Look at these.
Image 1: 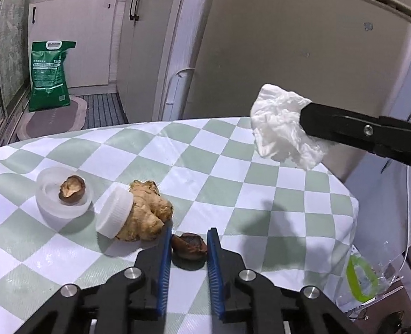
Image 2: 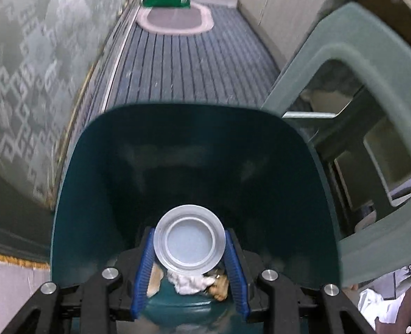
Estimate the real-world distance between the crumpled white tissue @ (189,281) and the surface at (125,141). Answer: 26.5 centimetres
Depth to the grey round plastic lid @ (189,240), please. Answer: 11.8 centimetres
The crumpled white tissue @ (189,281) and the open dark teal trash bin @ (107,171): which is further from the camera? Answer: the crumpled white tissue
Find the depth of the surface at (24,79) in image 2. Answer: 17.1 centimetres
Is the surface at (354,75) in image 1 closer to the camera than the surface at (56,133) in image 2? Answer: yes
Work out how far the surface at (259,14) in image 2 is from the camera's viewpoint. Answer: 84.9 centimetres
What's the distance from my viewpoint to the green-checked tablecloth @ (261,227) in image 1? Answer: 14.2 centimetres
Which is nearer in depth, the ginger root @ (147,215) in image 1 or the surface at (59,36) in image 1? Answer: the ginger root @ (147,215) in image 1
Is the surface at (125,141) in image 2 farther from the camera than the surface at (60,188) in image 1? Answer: yes
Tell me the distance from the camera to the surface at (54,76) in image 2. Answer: 24.8 centimetres
